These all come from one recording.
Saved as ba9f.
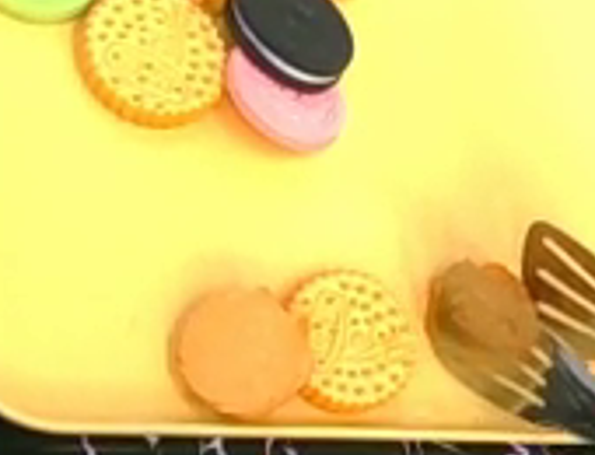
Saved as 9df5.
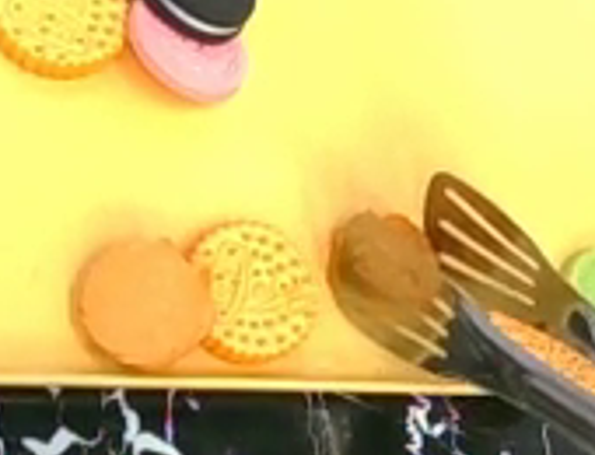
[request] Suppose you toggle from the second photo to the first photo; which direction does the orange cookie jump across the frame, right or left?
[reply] right
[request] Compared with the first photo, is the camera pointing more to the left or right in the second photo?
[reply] right
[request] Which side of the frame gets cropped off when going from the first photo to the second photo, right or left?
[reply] left
